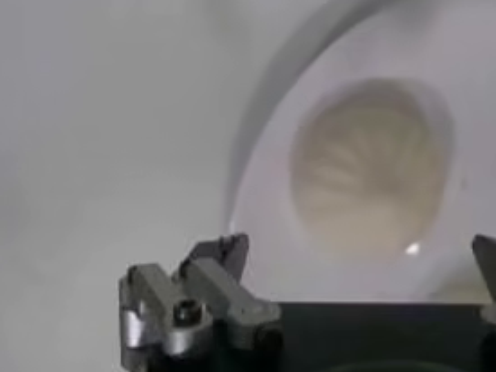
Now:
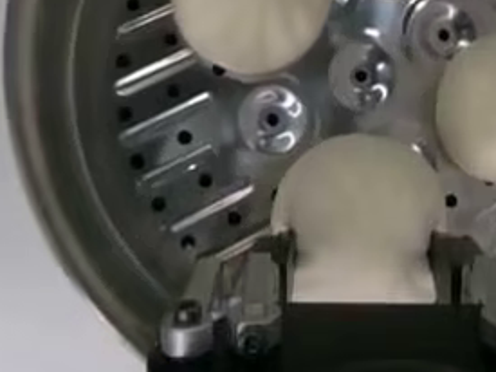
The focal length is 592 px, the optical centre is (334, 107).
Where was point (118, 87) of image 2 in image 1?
out of view
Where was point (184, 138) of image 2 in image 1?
out of view
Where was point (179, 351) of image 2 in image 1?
on the gripper
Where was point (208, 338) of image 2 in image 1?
on the gripper
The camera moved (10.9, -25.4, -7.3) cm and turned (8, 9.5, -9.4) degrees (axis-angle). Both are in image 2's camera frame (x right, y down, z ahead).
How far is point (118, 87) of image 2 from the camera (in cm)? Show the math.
Same point in image 1: out of view, so can't triangulate
Depth by eye: about 28.3 cm
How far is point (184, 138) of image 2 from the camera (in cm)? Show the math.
Same point in image 1: out of view, so can't triangulate
Depth by eye: about 29.2 cm
